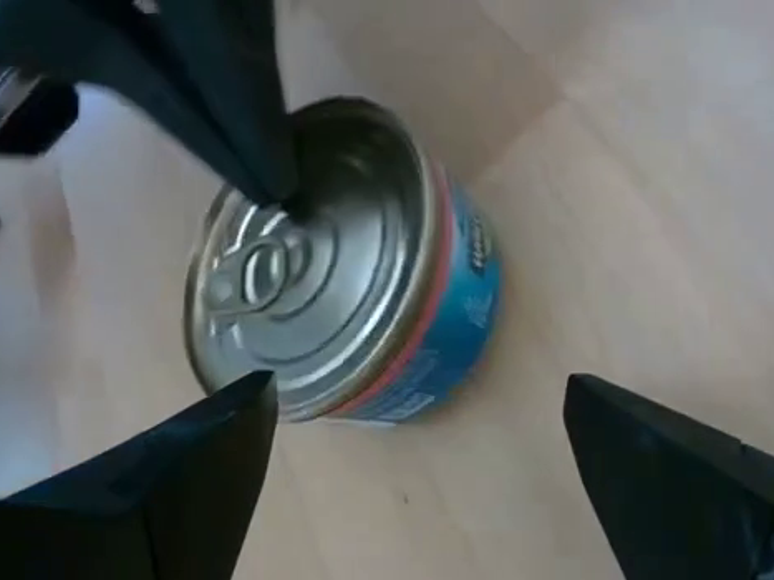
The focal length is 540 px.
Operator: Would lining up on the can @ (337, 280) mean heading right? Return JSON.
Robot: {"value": false}
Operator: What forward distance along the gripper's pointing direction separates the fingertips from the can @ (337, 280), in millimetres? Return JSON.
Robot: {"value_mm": 25}
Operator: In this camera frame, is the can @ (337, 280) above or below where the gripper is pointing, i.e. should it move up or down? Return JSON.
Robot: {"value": "up"}
